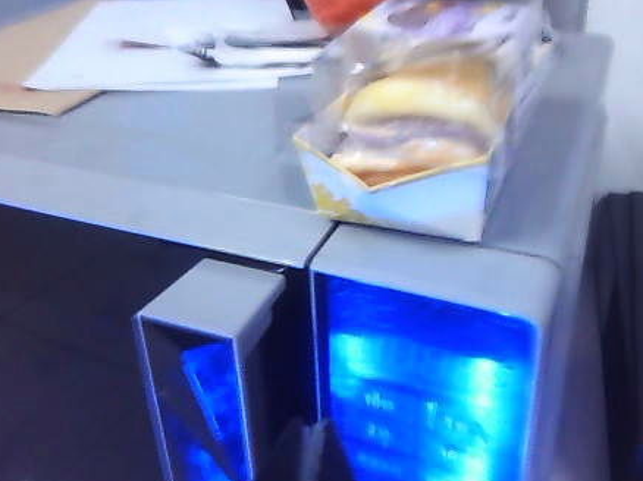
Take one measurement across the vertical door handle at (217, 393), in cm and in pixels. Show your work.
Actual size ~ 3.9 cm
Edges: (147, 385), (265, 400)
Size in pixels = sqrt((265 - 147)**2 + (400 - 385)**2) = 119 px
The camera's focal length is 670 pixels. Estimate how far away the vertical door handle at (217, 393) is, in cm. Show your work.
Distance from the camera = focal length * actual size / size in pixels = 670 * 3.9 / 119 = 22.0 cm
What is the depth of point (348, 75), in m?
0.250
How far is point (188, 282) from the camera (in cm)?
22.4
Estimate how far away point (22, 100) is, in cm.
34.7
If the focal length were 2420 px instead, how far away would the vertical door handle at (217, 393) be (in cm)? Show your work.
Distance from the camera = focal length * actual size / size in pixels = 2420 * 3.9 / 119 = 79.3 cm
